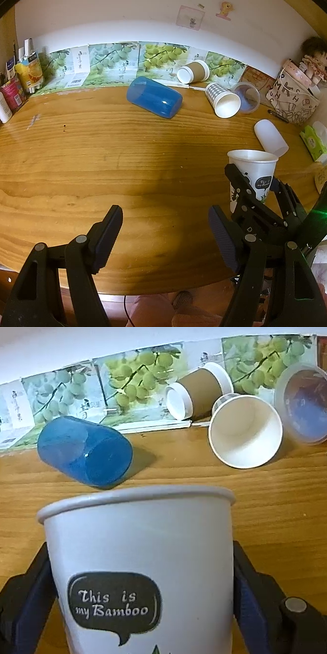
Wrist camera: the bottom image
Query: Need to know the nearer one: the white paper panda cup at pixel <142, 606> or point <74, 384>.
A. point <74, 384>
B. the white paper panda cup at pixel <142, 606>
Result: B.
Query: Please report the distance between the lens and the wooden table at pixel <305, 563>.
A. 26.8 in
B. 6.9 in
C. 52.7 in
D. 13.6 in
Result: B.
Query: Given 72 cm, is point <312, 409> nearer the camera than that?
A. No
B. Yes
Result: B.
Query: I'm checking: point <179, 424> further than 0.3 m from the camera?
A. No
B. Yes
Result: B.
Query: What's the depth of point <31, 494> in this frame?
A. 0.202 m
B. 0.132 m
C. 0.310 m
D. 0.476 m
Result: C.
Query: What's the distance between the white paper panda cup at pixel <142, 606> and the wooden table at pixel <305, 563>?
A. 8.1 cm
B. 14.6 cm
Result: B.
